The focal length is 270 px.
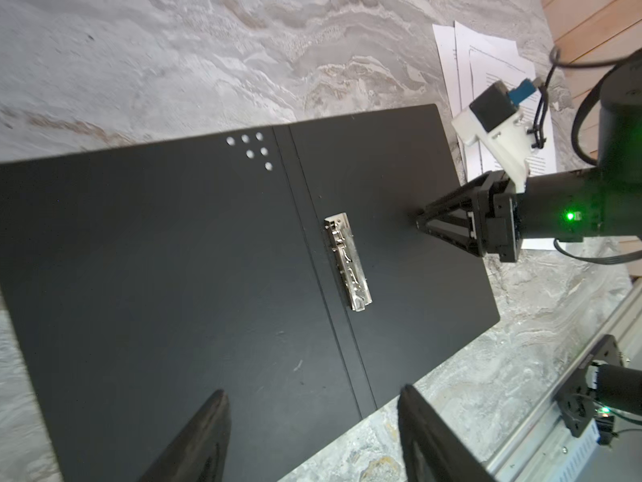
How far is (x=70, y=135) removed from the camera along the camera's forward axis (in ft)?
0.70

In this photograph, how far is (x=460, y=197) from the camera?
0.29m

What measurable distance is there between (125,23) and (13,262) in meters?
0.21

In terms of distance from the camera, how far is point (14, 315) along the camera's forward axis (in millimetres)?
184

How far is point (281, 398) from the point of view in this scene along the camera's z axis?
25.2 cm

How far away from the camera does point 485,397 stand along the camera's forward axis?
0.36m

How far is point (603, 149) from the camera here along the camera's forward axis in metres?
0.21

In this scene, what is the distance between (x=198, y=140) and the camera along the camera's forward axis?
0.25 metres

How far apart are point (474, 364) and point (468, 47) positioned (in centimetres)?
45.5

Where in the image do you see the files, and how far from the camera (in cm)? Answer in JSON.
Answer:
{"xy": [490, 62], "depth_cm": 46.9}

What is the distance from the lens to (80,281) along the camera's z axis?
202mm

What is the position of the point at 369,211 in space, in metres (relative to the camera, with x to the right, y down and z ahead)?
(0.057, -0.031, 0.323)

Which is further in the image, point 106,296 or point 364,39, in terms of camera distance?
point 364,39

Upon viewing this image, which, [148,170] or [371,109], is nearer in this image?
[148,170]

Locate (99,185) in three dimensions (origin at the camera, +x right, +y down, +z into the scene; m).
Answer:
(-0.181, -0.042, 0.216)

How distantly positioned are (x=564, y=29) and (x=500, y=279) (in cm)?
57.1

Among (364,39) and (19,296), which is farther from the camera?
(364,39)

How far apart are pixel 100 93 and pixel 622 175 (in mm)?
413
